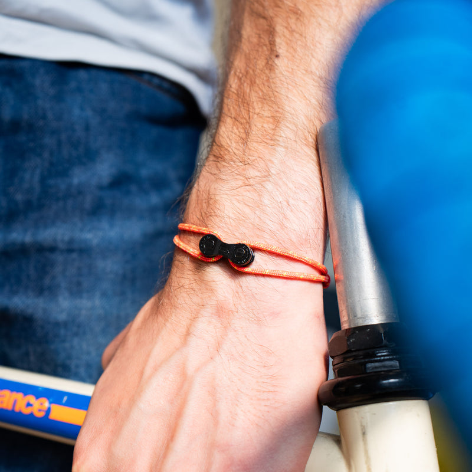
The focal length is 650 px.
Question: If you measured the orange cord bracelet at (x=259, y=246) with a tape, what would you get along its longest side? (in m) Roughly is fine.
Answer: 0.06 m

